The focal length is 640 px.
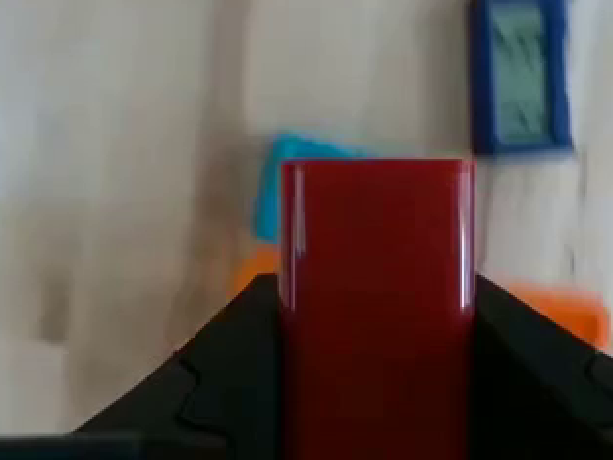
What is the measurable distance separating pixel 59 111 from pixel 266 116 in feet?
0.22

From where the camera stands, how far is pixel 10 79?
0.20 m

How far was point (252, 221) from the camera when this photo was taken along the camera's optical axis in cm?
22.6

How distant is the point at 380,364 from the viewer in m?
0.08

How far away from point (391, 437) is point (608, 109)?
21.8cm

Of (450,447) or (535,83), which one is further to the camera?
(535,83)

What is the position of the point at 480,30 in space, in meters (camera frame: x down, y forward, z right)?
(-0.071, 0.225, 0.062)

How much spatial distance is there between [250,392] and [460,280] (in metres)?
0.03

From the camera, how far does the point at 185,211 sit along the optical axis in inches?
8.68

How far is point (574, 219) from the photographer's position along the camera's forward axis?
258 millimetres

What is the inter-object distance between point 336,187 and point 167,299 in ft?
0.50

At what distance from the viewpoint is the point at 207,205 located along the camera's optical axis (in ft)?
0.73

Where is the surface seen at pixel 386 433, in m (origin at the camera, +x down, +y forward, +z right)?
(0.026, 0.083, 0.010)

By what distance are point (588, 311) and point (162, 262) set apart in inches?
5.43

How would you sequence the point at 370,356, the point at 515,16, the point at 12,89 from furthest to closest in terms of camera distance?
the point at 515,16, the point at 12,89, the point at 370,356

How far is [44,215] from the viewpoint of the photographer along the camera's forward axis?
0.688 ft

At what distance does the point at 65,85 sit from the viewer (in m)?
0.20

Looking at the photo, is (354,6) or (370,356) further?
(354,6)

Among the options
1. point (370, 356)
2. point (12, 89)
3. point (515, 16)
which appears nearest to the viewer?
point (370, 356)

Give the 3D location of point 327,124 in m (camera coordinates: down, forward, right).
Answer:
(-0.038, 0.228, 0.007)

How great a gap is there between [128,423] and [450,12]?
21.0cm

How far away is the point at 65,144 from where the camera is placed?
0.683ft

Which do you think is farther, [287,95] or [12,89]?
[287,95]
